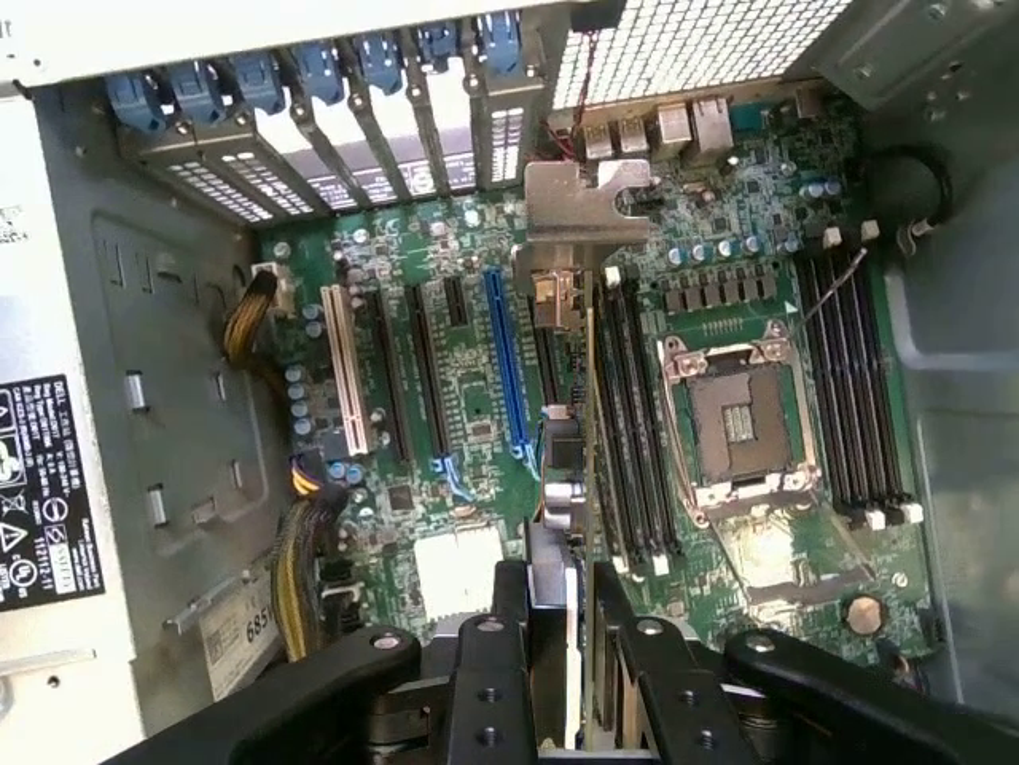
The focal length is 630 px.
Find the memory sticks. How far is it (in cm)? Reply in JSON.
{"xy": [631, 431], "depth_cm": 32.5}
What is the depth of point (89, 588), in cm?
17.9
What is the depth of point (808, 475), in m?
0.33
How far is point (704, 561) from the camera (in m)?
0.33
